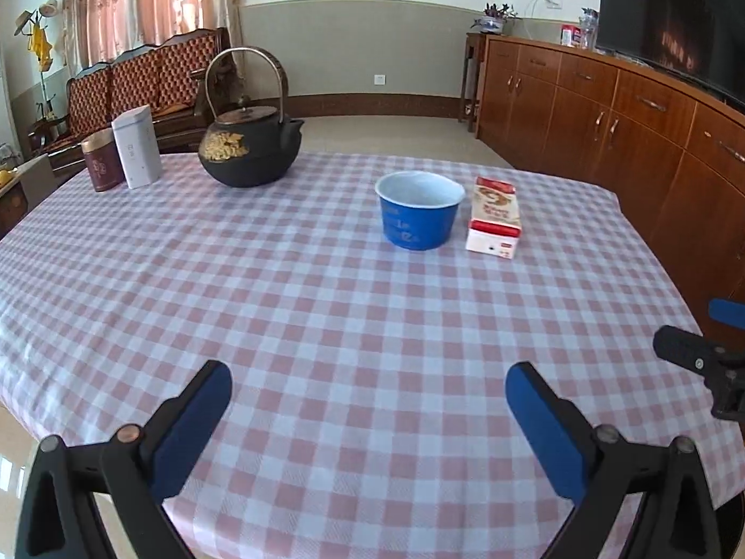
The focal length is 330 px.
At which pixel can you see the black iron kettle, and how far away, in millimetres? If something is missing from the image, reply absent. <249, 146>, 368 millimeters
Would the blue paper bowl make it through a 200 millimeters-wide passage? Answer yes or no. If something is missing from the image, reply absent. Yes
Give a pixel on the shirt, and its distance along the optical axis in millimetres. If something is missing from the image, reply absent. absent
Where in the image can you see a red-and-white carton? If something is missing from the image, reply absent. <496, 217>
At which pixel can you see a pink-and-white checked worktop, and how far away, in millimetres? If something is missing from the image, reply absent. <322, 334>, 236 millimeters
